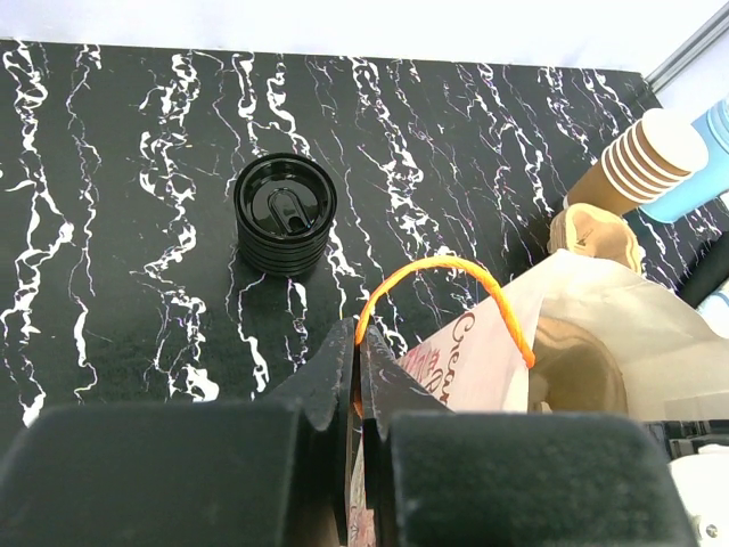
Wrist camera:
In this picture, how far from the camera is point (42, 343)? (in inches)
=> I'd estimate 14.5 in.
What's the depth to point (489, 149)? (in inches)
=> It's about 24.8 in away.
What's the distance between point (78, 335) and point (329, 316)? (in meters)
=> 0.224 m or so.
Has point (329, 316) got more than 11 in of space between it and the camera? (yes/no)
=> yes
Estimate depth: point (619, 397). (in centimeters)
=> 27.2 cm, roughly.
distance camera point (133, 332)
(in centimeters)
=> Roughly 39.2 cm from the viewpoint.
